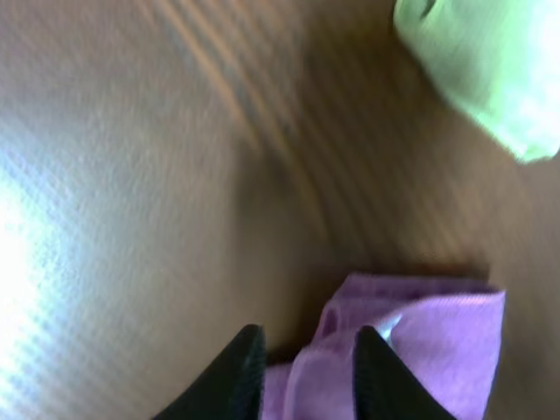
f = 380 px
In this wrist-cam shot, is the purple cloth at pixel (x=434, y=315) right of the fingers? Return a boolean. True
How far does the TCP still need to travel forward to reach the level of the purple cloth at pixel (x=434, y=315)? Approx. 3.7 inches.
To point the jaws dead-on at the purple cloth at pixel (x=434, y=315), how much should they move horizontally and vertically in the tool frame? 2.8 inches right / 2.9 inches down.
